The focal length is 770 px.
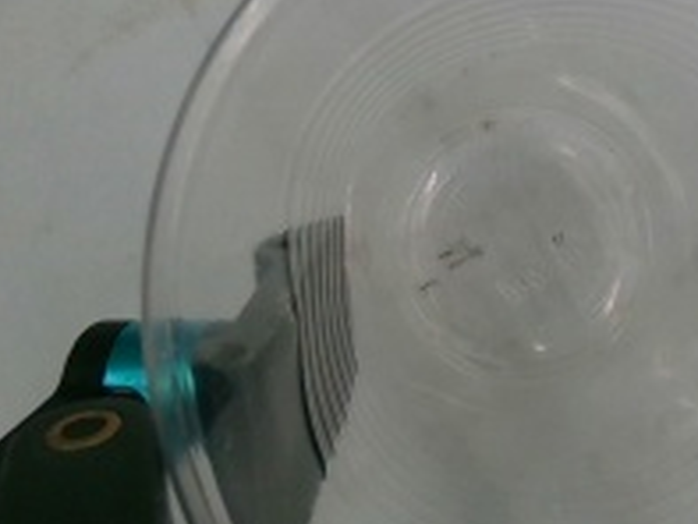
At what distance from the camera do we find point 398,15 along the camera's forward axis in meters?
0.180

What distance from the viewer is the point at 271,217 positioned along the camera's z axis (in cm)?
17.5

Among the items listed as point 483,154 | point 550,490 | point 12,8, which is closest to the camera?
point 550,490

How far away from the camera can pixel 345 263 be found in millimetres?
170

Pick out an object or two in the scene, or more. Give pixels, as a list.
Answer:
- clear plastic cup [607, 238]

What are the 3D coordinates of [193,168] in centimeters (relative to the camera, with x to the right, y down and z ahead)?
(-3.4, -2.1, 18.1)

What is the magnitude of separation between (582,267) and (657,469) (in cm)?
4.4

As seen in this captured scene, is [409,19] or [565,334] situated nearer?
[565,334]

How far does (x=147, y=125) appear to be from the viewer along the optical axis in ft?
0.610

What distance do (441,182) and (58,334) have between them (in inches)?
3.49

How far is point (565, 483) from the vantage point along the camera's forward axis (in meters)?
0.148

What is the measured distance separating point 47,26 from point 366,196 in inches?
3.52

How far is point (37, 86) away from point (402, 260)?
0.316 feet

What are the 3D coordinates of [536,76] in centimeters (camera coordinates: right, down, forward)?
(4.3, -4.2, 17.0)

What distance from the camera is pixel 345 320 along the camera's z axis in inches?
6.60

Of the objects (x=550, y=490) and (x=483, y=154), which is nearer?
(x=550, y=490)

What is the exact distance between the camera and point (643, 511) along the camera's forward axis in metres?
0.142

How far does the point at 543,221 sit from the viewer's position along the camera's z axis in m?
0.163
